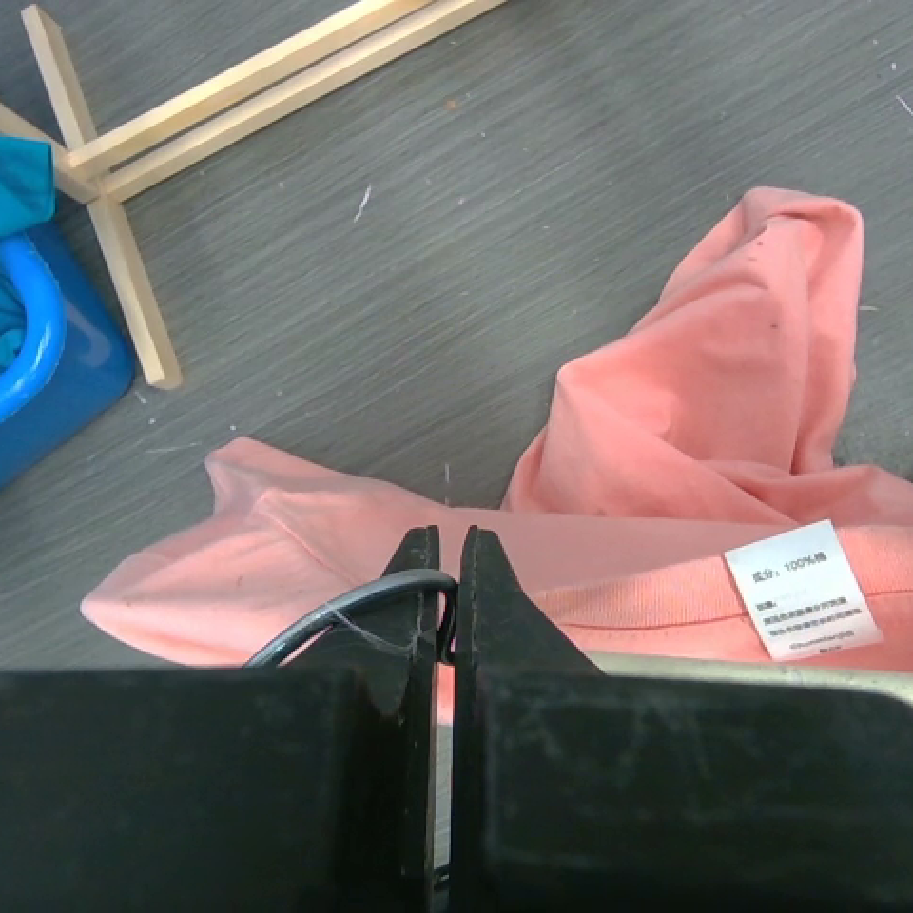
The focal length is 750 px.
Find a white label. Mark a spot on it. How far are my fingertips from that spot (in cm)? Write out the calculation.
Where the fingertips would meet: at (443, 544), depth: about 14.9 cm
White label: at (794, 579), depth: about 17.0 cm
Forward = object depth - fingertip depth = 17.0 - 14.9 = 2.1 cm
Right of the fingertips: about 8.0 cm
Down from the fingertips: about 1.0 cm
Distance = sqrt(forward^2 + right^2 + down^2) = sqrt(2.1^2 + 8.0^2 + 1.0^2) = 8.3 cm
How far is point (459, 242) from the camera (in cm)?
44.6
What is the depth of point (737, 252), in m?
0.37
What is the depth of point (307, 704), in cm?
3.5
